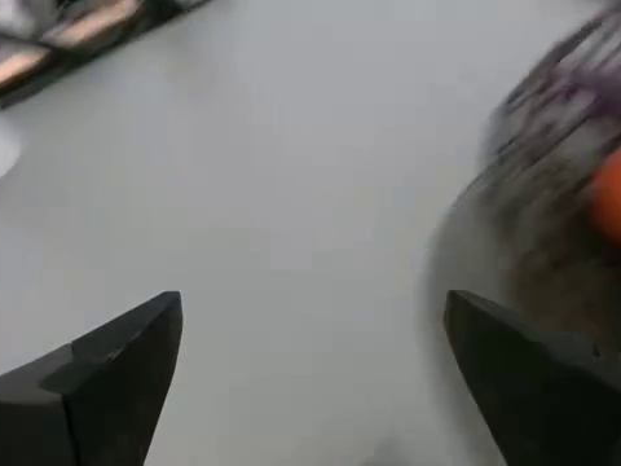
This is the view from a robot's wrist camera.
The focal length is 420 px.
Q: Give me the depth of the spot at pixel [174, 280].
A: 34.3cm
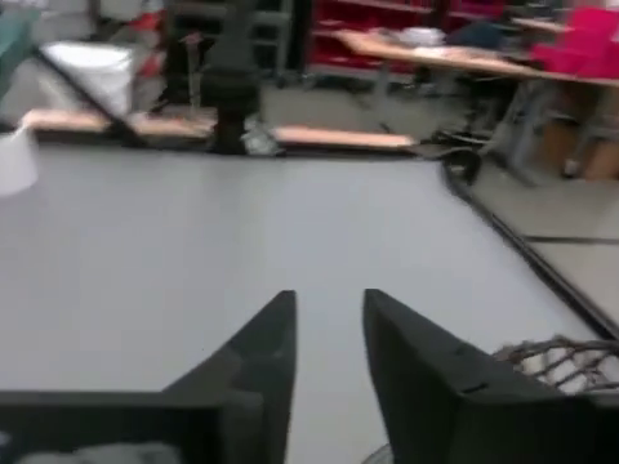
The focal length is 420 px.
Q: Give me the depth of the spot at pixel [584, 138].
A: 295.6cm
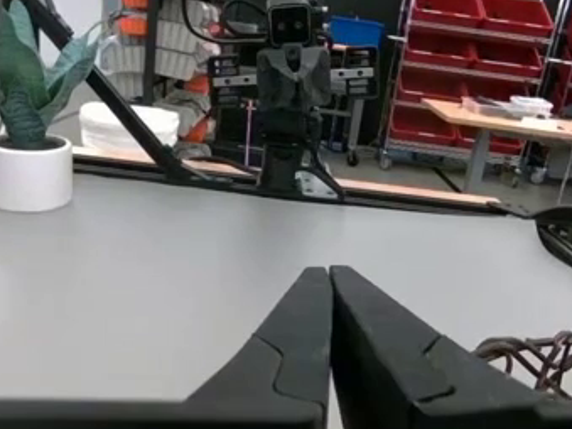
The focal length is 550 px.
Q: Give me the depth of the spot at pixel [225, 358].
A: 40.4cm
